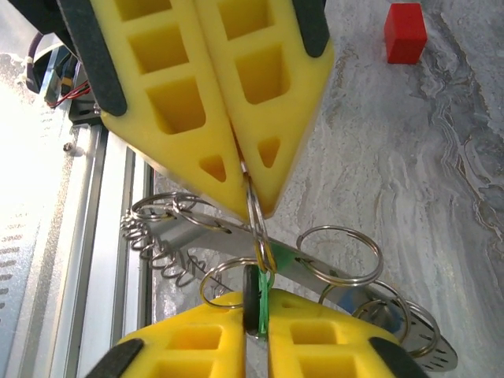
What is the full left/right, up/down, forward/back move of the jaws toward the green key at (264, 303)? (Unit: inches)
The green key at (264, 303) is 0.1 inches to the right, 0.5 inches up and 0.4 inches back.

